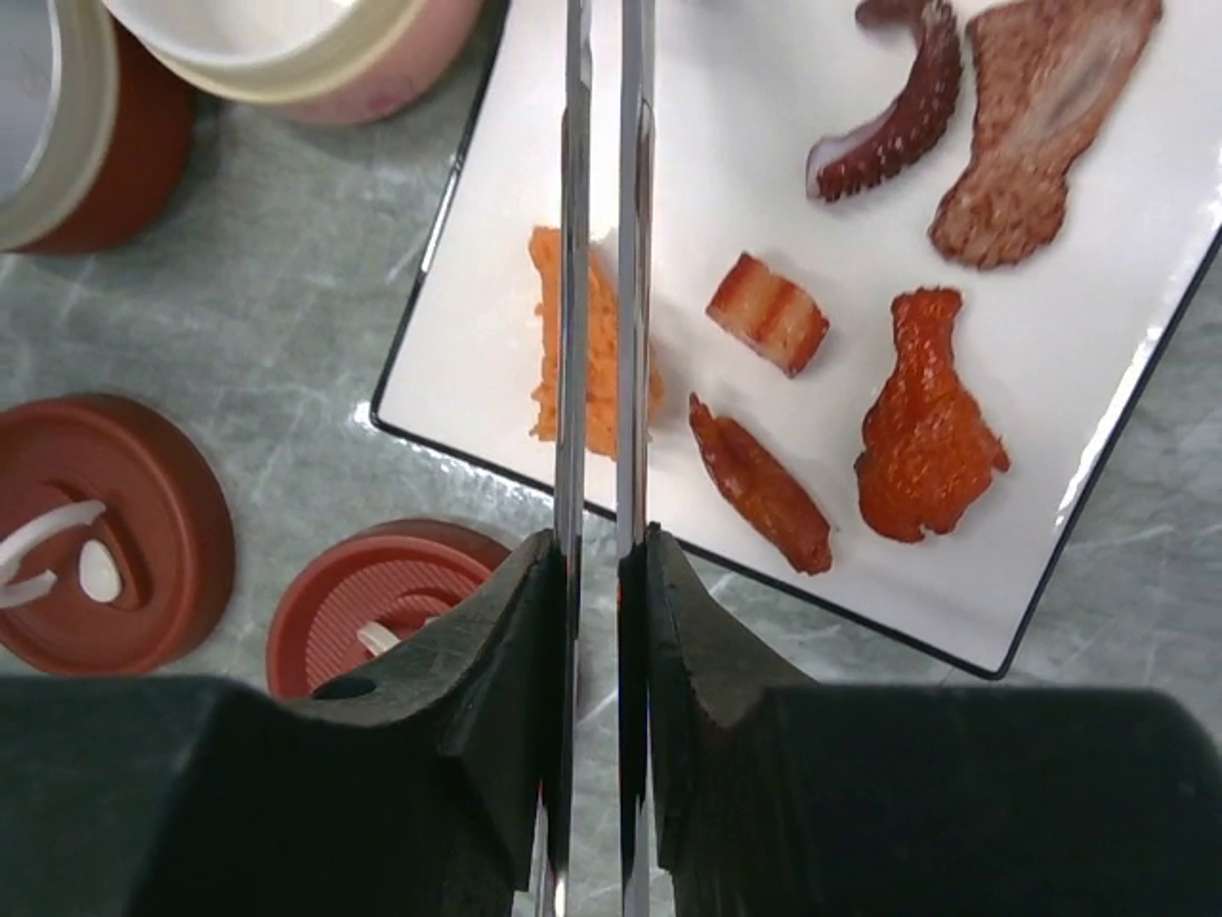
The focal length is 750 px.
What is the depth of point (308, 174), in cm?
26.5
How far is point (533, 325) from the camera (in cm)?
24.1
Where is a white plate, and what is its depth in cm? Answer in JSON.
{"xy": [1070, 285], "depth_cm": 21.5}
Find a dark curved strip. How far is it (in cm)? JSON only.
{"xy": [898, 115], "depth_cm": 20.5}
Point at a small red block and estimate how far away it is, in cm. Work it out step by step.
Location: (768, 316)
Edge pixels: (725, 281), (816, 347)
Size in pixels = √((816 − 725)² + (347 − 281)²) = 112 px
Actual size ≈ 3.3 cm
Distance = focal length × actual size / size in pixels = 750 × 3.3 / 112 = 22.1 cm
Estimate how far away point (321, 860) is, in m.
0.046
